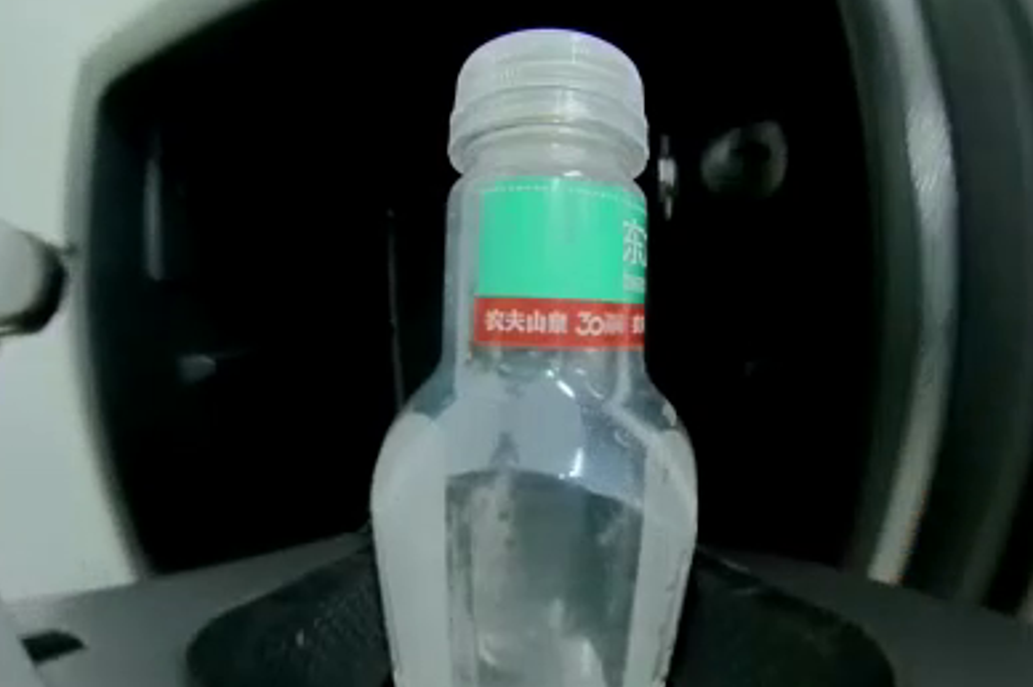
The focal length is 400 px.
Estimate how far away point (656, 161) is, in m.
0.16
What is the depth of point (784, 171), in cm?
12.2
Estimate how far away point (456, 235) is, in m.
0.08
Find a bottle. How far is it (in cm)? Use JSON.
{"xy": [533, 483], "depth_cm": 5.9}
